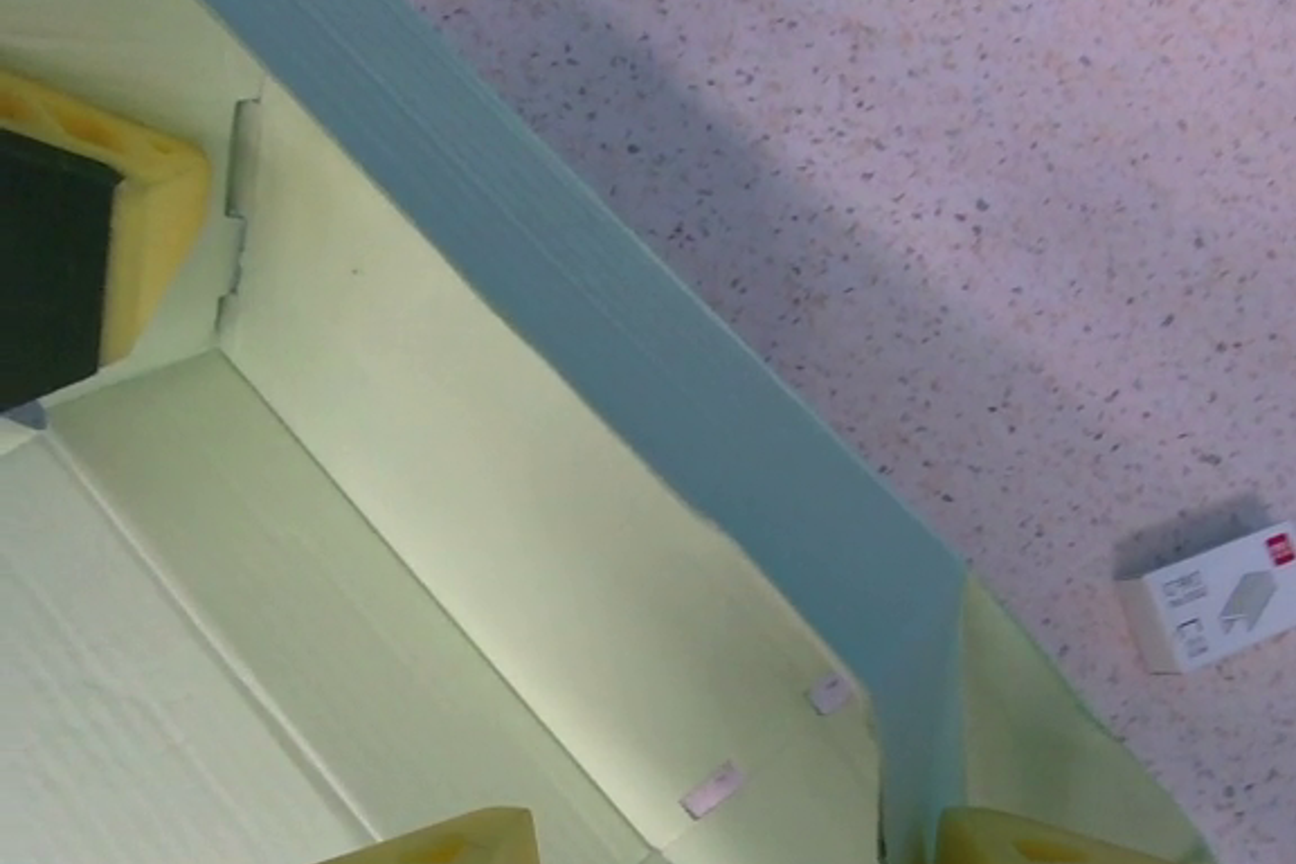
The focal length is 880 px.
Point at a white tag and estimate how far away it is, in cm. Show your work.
Location: (1227, 590)
Edges: (1204, 551), (1239, 650)
Apparent size = sqrt((1239 - 1204)^2 + (650 - 551)^2) = 105 px
Actual size: about 3.0 cm
Depth = focal length * actual size / apparent size = 880 * 3.0 / 105 = 25.1 cm
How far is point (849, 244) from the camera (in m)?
0.267
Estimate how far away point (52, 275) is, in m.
0.127
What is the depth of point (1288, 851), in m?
0.264
